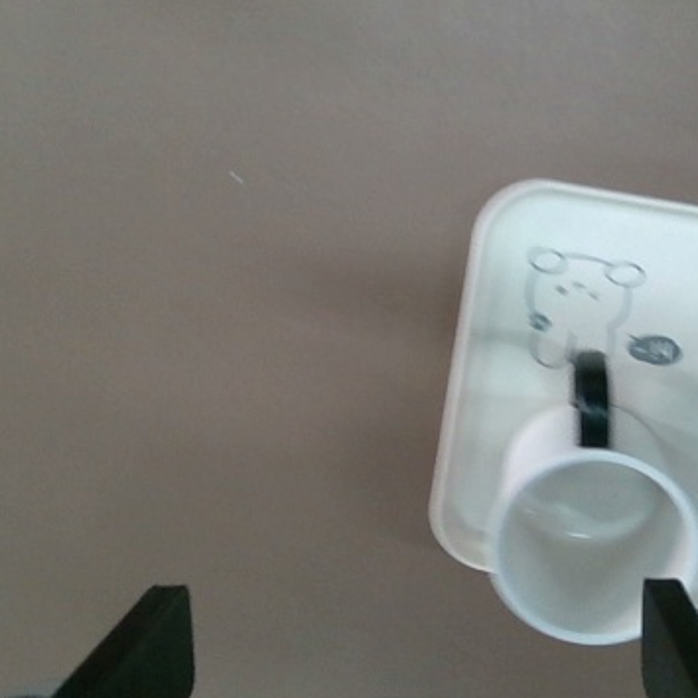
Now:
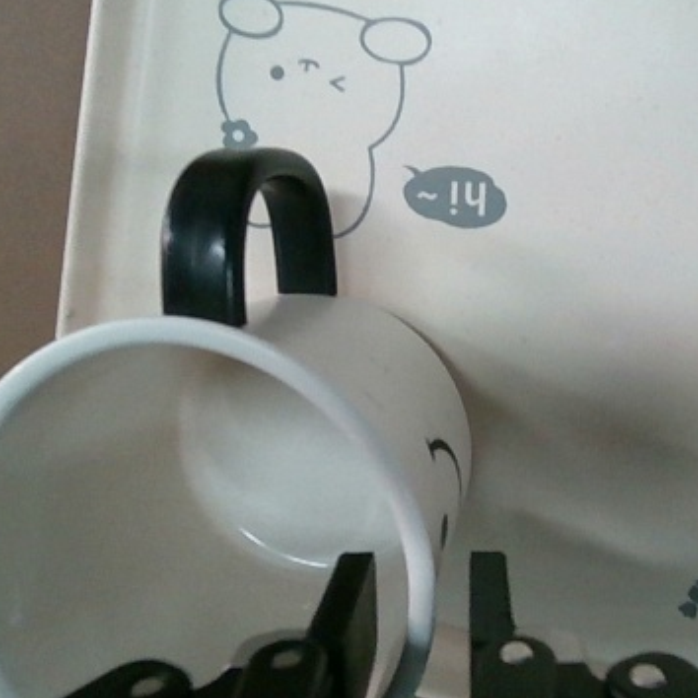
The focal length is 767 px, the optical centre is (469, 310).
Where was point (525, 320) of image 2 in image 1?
[690, 409]
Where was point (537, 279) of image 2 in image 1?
[696, 389]
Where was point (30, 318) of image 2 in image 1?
[418, 416]
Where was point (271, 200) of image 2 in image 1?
[574, 364]
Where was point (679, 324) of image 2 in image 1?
out of view
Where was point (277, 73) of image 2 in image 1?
[561, 290]
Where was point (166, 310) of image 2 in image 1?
[578, 440]
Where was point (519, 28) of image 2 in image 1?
[689, 268]
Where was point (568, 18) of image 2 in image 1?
out of view
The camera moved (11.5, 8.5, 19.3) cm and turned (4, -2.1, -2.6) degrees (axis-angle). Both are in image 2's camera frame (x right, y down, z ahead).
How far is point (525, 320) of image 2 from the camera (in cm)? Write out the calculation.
Match in image 1: (690, 409)
Lens distortion: small
Corrected for the turn = (690, 409) rotated by (-4, 2.1, 2.6) degrees = (718, 476)
Disparity in x = 718 - 525 = 193 px
Pixels from centre = 718 - 469 = 249 px
Depth = (focal length * move right - pixels from centre * move ahead) / disparity = (767 * 11.5 - 249 * 19.3) / 193 = (8820.5 - 4805.7) / 193 = 4014.8 / 193 = 20.8 cm
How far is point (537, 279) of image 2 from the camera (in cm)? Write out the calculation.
Match in image 1: (696, 389)
Lens distortion: small
Corrected for the turn = (696, 389) rotated by (-4, 2.1, 2.6) degrees = (724, 456)
Disparity in x = 724 - 537 = 187 px
Pixels from centre = 724 - 469 = 255 px
Depth = (focal length * move right - pixels from centre * move ahead) / disparity = (767 * 11.5 - 255 * 19.3) / 187 = (8820.5 - 4921.5) / 187 = 3899 / 187 = 20.9 cm
